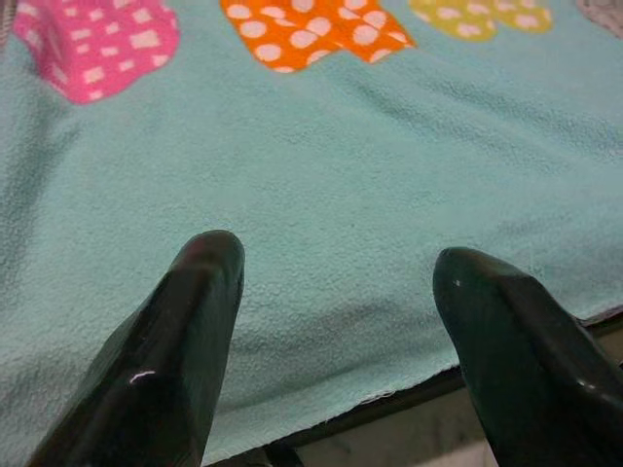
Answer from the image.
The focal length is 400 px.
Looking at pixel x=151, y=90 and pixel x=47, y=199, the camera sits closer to pixel x=47, y=199.
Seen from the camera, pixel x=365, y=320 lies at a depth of 17.8 centimetres.
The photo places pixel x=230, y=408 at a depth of 18.2 centimetres.
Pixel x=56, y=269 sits 17.0 centimetres from the camera.
